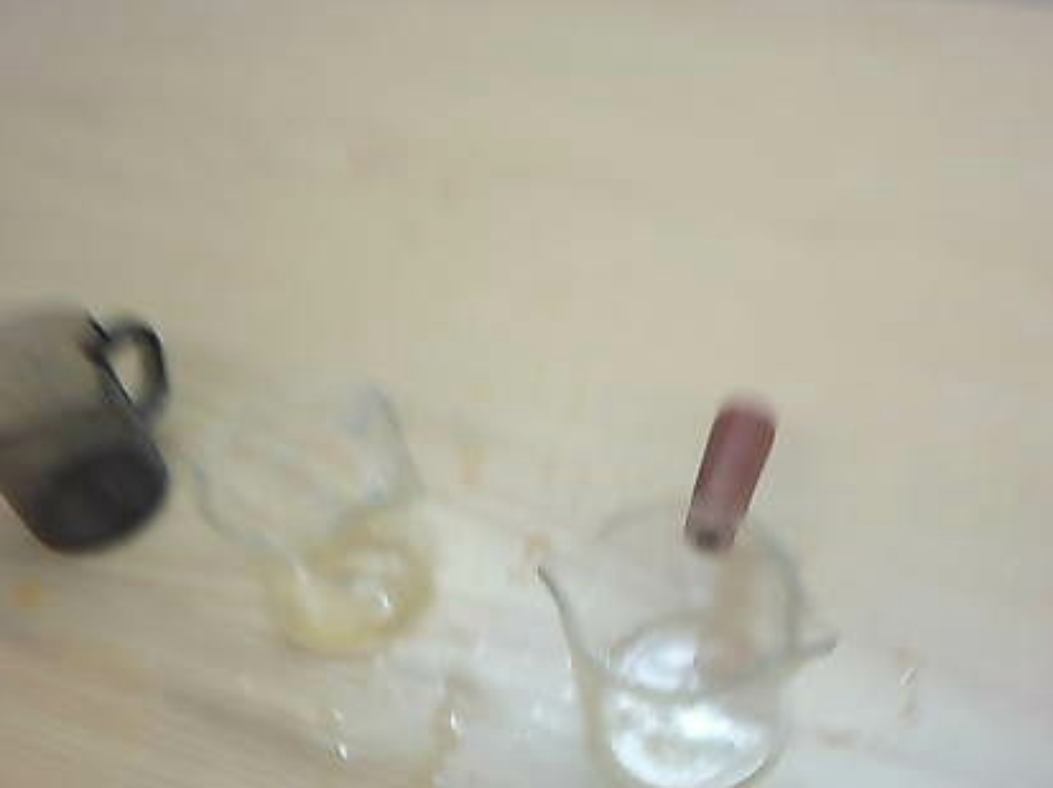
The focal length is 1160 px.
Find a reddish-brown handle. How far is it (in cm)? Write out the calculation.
Position in the image: (727, 473)
Endpoints: (703, 551), (753, 401)
Span in pixels = sqrt((753 - 703)^2 + (551 - 401)^2) = 158 px
Real span ≈ 4.9 cm
Depth = focal length * real span / span in pixels = 1160 * 4.9 / 158 = 36.0 cm
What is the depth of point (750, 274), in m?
0.448
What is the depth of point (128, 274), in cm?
49.7
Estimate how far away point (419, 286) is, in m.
0.468
